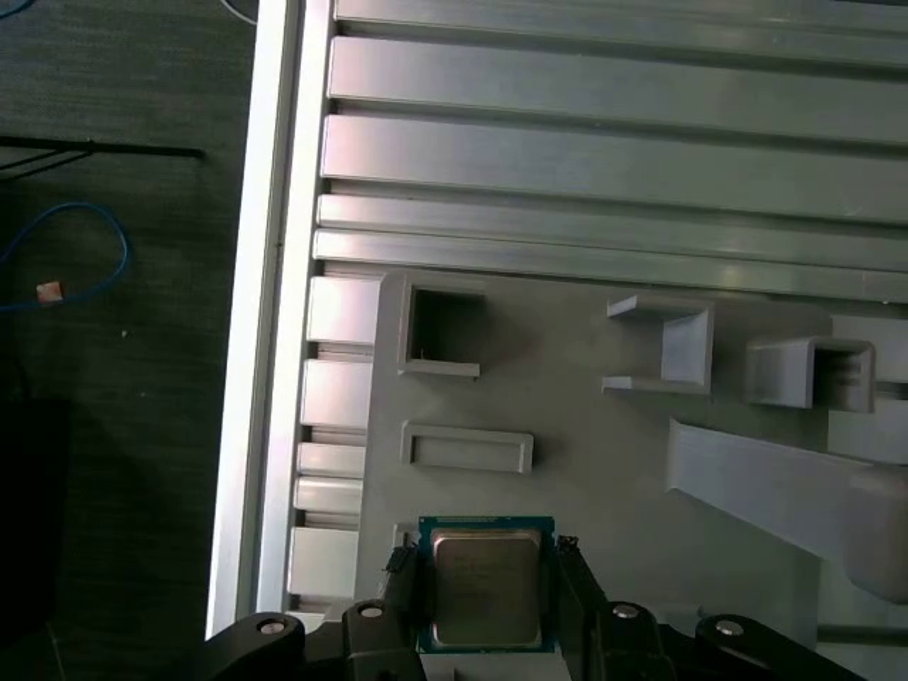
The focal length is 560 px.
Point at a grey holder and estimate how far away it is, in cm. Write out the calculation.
Position in the image: (799, 379)
Edges: (808, 407), (813, 336)
Size in the image = √((813 - 808)² + (407 - 336)²) = 71 px
True size ≈ 2.9 cm
Depth = focal length × true size / size in the image = 560 × 2.9 / 71 = 22.9 cm
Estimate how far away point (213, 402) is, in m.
1.114
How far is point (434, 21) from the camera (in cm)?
27.6
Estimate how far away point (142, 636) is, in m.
1.095
